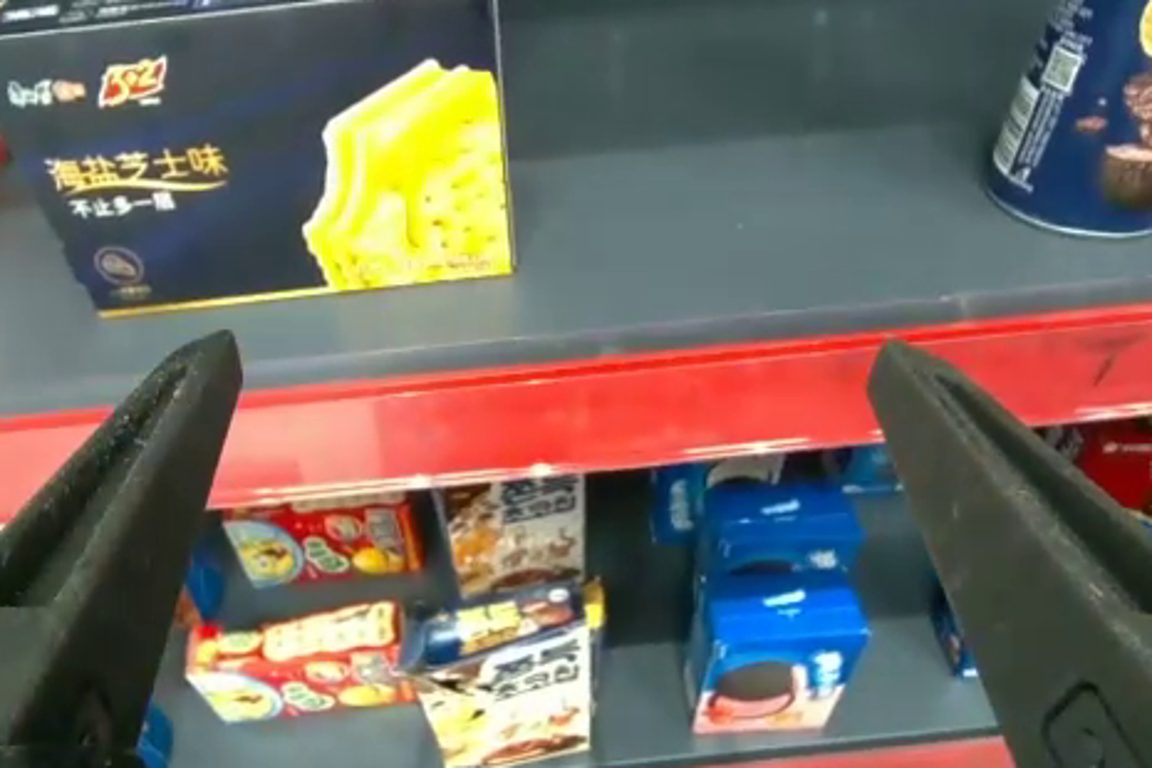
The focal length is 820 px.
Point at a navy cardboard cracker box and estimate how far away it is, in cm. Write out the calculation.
Location: (268, 139)
Edges: (16, 153), (504, 105)
Size in the image = √((504 - 16)² + (153 - 105)²) = 490 px
Real size ≈ 15.8 cm
Depth = focal length × real size / size in the image = 820 × 15.8 / 490 = 26.4 cm
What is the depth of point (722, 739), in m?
0.575
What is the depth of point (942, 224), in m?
0.310
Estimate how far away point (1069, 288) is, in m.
0.279
